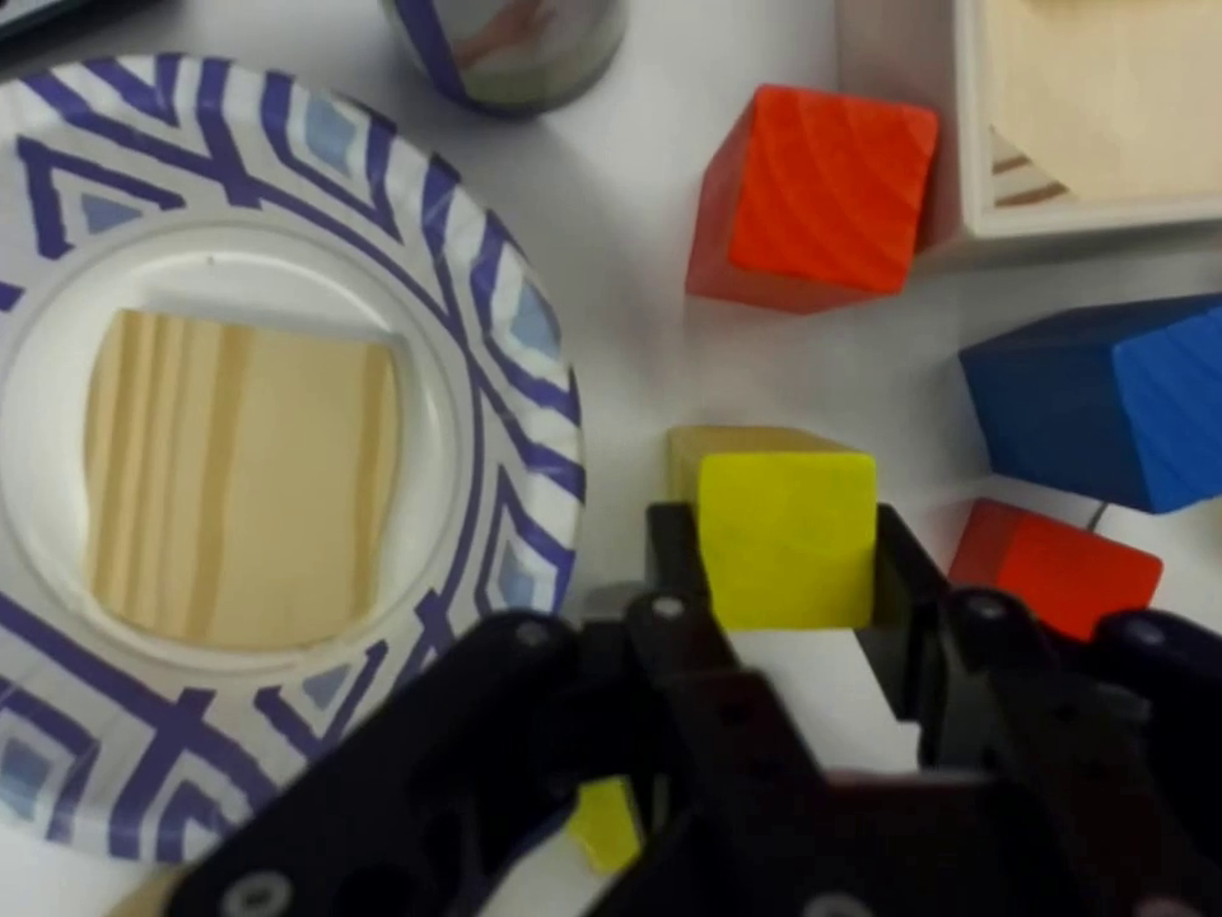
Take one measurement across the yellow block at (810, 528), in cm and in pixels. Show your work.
Real size ≈ 2.9 cm
Opposite edges: (698, 528), (875, 528)
Apparent size = 875 - 698 = 177 px
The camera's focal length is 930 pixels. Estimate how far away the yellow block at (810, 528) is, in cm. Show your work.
Distance from the camera = focal length × real size / apparent size = 930 × 2.9 / 177 = 15.2 cm
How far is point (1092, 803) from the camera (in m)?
0.083
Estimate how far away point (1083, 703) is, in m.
0.099
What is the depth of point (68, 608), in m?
0.194
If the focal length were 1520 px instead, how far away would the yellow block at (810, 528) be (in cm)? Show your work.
Distance from the camera = focal length × real size / apparent size = 1520 × 2.9 / 177 = 24.9 cm
